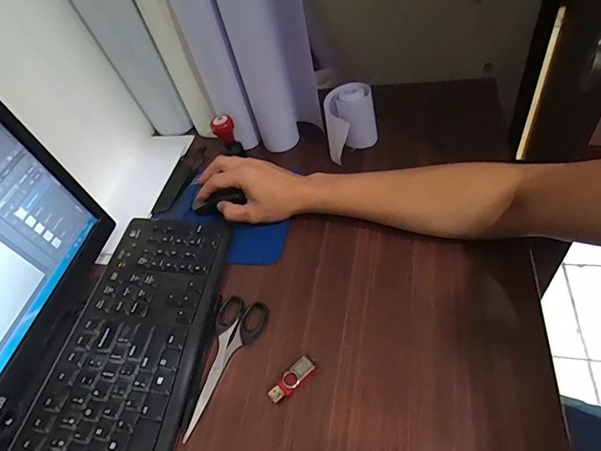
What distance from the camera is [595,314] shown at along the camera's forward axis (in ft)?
3.618

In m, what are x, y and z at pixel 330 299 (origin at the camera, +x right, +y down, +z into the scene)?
(0.034, 0.084, 0.444)

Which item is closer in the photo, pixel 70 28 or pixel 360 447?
pixel 360 447

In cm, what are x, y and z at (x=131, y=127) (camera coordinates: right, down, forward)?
(-28.5, -16.5, 66.4)

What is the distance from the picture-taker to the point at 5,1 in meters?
0.448

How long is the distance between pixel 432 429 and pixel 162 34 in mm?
604

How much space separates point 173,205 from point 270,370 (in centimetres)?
31.0

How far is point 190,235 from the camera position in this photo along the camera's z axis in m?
0.526

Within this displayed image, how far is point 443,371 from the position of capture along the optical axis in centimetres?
39.6

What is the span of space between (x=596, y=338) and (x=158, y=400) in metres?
1.205

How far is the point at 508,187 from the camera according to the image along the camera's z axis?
41.2cm

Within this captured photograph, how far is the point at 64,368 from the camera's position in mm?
421

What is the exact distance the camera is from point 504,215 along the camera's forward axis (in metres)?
0.426

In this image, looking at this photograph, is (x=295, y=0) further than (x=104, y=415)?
Yes

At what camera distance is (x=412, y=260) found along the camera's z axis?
45.9 centimetres

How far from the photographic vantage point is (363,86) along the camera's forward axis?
22.09 inches

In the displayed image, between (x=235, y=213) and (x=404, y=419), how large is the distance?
31.5cm

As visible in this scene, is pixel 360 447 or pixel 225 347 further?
pixel 225 347

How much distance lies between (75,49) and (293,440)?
0.573 m

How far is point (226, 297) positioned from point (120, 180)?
0.303 metres

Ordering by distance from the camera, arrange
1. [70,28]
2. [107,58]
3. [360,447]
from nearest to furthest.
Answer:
[360,447]
[70,28]
[107,58]

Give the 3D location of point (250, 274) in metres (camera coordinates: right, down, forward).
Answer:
(-0.063, 0.062, 0.492)

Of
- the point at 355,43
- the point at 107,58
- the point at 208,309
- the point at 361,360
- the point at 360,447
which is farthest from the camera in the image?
the point at 355,43
